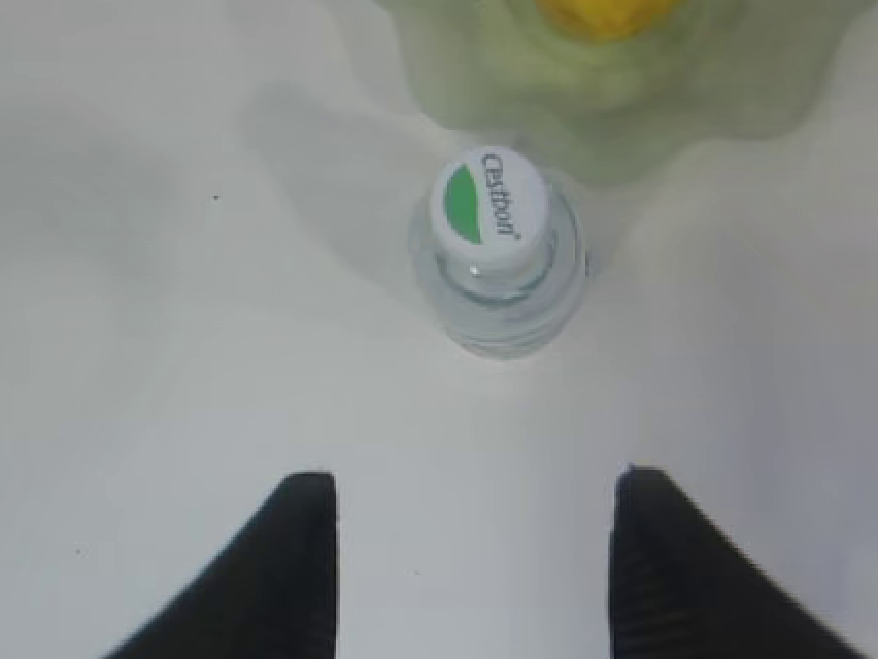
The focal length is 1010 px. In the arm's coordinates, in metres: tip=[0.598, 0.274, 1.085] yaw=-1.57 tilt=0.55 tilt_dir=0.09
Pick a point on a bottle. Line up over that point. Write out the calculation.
Bottle: at (497, 233)
Spot straight below the gripper: (502, 482)
Offset right in the image ≈ 0.001 m
Offset up in the image ≈ 0.067 m
Image right, in the arm's axes = (cos(yaw), sin(yaw)) = (cos(-1.57), sin(-1.57)) = (0.001, -1.000)
Image up, in the arm's axes = (-sin(yaw), cos(yaw)) = (1.000, 0.001)
Move = offset right × image right + offset up × image up = 0.001 × (0.001, -1.000) + 0.067 × (1.000, 0.001) = (0.067, -0.001) m
New position = tip + move = (0.598, 0.274) + (0.067, -0.001) = (0.665, 0.273) m
Length of the move = √(0.067² + (-0.001)²) = 0.067 m
Lined up to begin with (within 0.02 m)? 0.067 ≥ 0.02, so no
